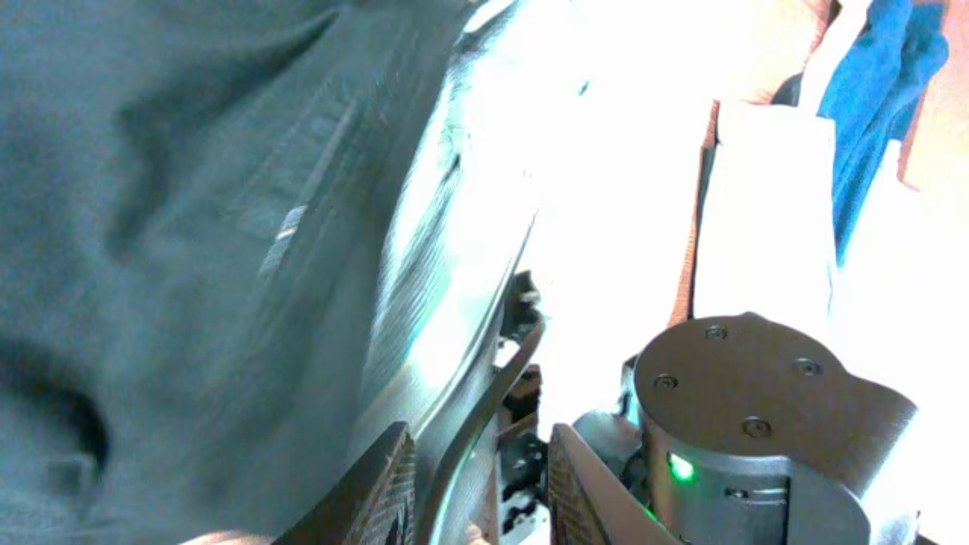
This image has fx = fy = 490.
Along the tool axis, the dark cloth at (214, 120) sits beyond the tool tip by 154 mm.
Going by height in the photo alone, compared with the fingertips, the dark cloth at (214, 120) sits higher.
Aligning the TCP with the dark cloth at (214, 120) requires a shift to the left.
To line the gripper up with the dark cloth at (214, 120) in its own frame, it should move 121 mm to the left and 38 mm up.
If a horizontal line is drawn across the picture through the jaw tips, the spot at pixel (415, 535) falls below it.
